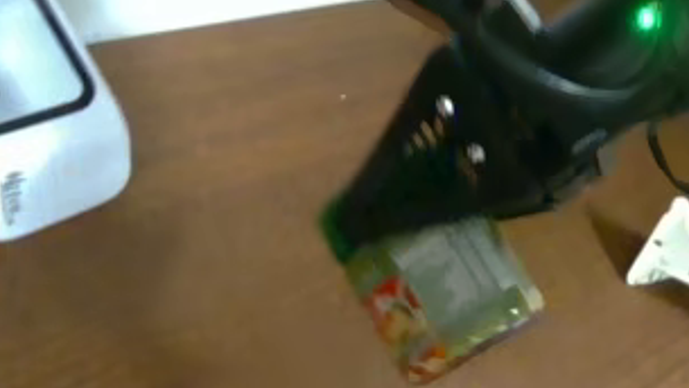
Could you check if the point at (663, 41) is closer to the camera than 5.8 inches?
no
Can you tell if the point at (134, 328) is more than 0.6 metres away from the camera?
no
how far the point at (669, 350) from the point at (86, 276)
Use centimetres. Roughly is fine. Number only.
40
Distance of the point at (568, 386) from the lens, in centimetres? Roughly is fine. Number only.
47
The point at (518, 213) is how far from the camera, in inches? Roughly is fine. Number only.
11
